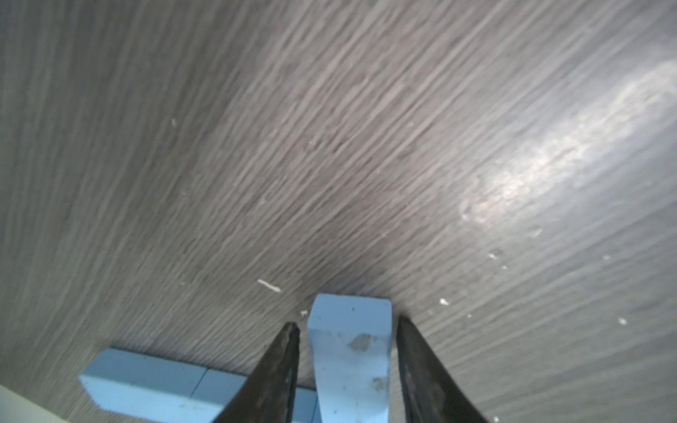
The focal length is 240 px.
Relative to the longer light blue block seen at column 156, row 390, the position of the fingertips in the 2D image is higher.
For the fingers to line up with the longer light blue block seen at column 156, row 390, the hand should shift 9.0 cm left.
